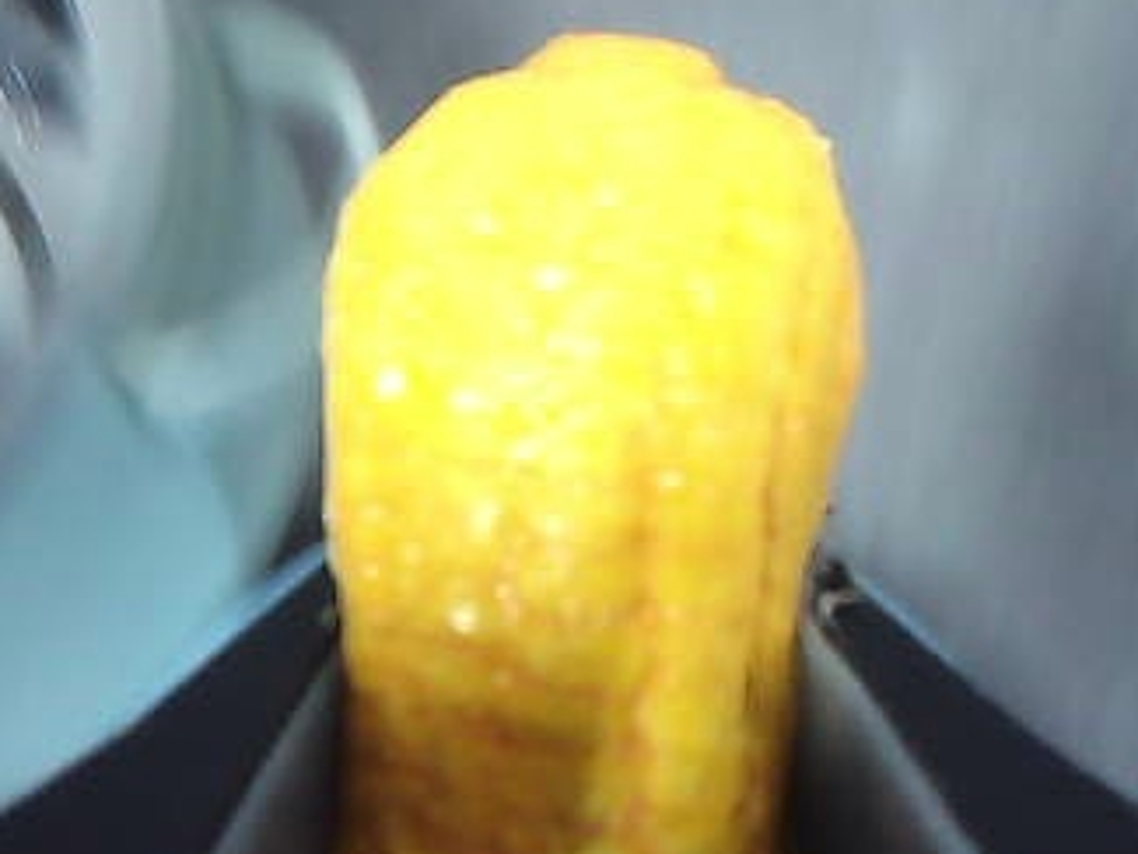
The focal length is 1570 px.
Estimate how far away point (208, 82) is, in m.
0.272
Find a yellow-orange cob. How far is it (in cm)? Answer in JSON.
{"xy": [590, 540], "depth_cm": 9.8}
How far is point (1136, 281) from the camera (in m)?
0.375
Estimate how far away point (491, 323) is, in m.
0.102
